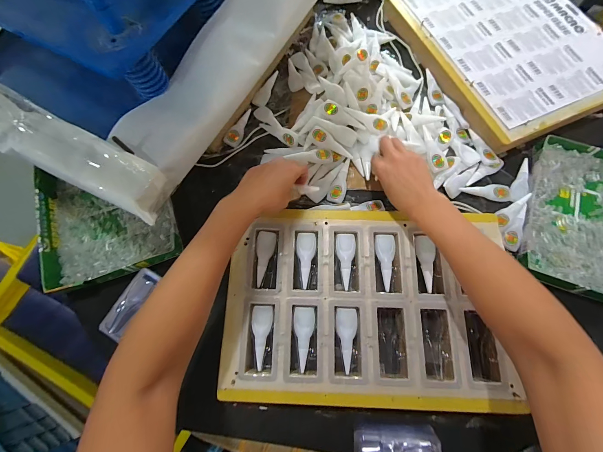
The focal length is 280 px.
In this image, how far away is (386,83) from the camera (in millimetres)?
526

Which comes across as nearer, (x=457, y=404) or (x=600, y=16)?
(x=457, y=404)

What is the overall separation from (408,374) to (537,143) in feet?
1.52

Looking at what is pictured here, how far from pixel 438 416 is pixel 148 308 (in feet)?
1.35

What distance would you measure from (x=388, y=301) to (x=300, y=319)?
0.429 ft

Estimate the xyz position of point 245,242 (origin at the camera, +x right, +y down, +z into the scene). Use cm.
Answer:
(-8.7, 2.6, 43.6)

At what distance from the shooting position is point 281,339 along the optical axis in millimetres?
397

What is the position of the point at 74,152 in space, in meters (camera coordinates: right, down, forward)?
(-0.279, -0.090, 0.343)

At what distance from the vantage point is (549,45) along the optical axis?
53.6 cm

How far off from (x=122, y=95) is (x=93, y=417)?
0.38 m

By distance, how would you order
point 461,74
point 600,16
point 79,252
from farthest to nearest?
1. point 600,16
2. point 461,74
3. point 79,252

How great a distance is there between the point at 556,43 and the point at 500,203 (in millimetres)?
350

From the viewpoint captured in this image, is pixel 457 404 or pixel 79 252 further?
pixel 79 252

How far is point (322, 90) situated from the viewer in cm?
53.4

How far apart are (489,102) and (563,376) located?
0.45m

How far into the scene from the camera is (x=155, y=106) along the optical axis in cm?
36.0

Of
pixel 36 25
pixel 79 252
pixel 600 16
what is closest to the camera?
pixel 36 25

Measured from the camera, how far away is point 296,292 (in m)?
0.41

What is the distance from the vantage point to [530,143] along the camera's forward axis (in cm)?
51.2

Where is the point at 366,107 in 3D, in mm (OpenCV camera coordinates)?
(119, -216, 507)

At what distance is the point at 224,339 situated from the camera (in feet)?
1.31

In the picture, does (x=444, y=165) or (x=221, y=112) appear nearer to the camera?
(x=221, y=112)

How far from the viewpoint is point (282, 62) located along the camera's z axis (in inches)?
23.00
